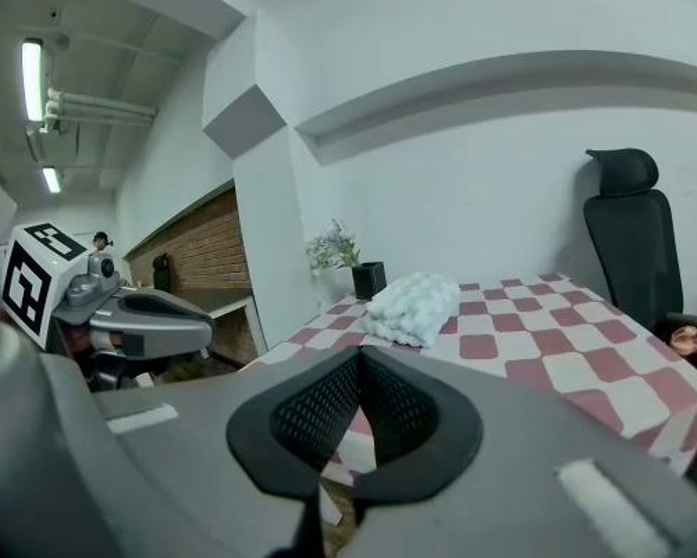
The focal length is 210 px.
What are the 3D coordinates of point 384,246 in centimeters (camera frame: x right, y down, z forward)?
(14.8, -12.9, 83.9)

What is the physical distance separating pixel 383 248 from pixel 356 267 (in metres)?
0.18

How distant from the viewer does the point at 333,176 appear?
0.86 metres

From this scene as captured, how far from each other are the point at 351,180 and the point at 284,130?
0.35 metres

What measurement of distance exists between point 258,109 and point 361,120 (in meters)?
0.43

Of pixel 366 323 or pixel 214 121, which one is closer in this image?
pixel 366 323

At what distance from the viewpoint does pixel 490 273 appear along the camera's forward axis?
2.219 feet

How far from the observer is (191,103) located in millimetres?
1091

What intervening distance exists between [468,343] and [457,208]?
0.51 meters

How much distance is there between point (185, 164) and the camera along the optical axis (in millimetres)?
1248

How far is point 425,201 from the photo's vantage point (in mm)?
716

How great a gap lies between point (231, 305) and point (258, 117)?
101.5 cm

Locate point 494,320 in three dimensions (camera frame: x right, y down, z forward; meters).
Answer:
(0.327, 0.105, 0.417)

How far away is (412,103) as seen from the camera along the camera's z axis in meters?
0.62

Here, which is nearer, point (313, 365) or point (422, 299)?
point (313, 365)

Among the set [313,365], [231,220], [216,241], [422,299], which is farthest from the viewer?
[216,241]

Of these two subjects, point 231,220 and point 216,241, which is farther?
point 216,241

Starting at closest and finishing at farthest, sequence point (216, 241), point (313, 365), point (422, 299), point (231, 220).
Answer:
1. point (313, 365)
2. point (422, 299)
3. point (231, 220)
4. point (216, 241)

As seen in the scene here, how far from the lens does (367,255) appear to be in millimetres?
883

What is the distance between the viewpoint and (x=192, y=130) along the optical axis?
1131mm

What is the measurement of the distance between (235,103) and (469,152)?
93.8 cm

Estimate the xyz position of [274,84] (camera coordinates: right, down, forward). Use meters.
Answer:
(-0.313, -0.765, 0.600)

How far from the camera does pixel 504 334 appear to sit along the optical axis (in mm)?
359
